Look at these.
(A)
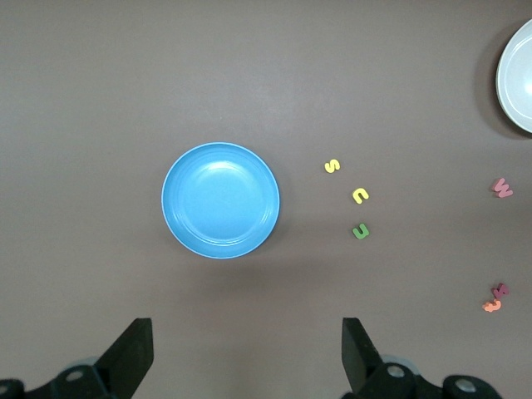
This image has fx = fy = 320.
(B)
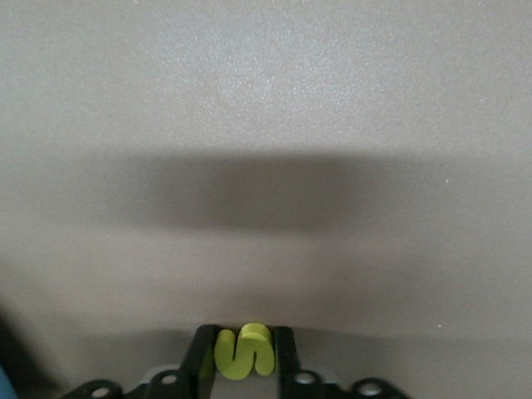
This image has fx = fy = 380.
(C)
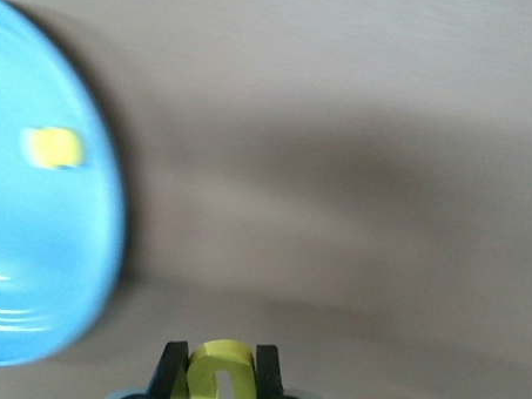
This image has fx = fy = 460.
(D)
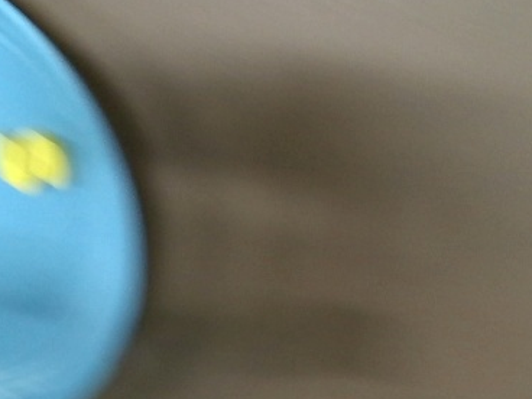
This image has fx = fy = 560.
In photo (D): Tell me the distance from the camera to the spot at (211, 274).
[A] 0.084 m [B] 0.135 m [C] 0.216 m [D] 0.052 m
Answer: [C] 0.216 m
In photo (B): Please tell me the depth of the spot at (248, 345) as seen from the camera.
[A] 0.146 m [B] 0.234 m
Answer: [A] 0.146 m
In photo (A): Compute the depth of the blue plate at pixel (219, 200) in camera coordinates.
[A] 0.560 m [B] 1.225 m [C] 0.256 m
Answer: [A] 0.560 m
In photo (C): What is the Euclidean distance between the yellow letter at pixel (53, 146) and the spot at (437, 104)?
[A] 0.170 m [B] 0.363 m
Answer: [A] 0.170 m
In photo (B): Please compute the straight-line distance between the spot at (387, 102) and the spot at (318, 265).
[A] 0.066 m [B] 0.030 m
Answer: [A] 0.066 m
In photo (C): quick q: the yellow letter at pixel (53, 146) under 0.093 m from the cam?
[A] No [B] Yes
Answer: [A] No
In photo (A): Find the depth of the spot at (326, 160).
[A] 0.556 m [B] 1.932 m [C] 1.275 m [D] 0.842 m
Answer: [A] 0.556 m
